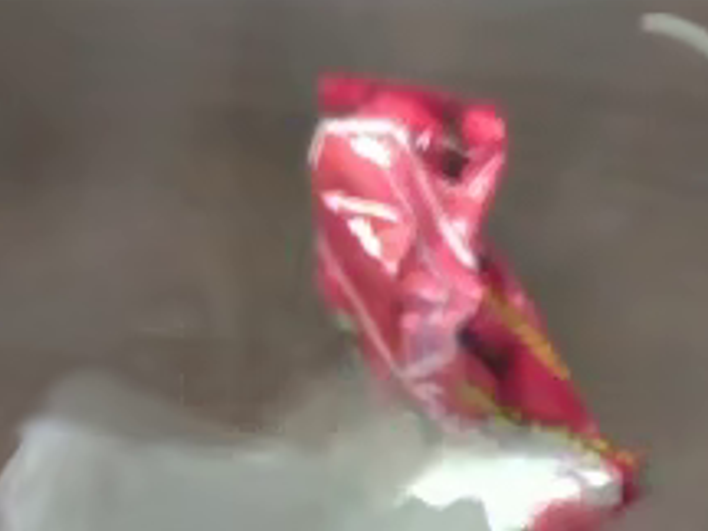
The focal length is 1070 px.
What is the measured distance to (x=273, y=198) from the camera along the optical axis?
0.915ft

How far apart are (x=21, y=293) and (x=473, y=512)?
12.7cm

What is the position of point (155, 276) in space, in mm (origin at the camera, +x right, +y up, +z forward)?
(-46, -3, 278)

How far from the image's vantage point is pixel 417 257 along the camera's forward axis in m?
0.231

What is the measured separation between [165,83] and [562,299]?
0.114 m

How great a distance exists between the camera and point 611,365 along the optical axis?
0.264 metres

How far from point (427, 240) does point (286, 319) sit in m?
0.055

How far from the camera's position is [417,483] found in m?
0.224

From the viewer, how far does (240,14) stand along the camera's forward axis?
28.8 cm

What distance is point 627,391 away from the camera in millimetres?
262

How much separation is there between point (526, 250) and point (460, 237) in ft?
0.142

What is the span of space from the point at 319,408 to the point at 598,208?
0.086 meters

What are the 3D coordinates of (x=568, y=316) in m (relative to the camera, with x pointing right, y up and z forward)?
(0.054, -0.013, 0.267)

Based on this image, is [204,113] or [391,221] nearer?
[391,221]

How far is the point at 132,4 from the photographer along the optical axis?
29.0 centimetres

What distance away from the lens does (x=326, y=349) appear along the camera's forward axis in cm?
27.1

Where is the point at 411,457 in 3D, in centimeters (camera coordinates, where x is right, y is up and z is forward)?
(1.3, -4.1, 22.8)

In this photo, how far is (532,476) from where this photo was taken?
0.731ft
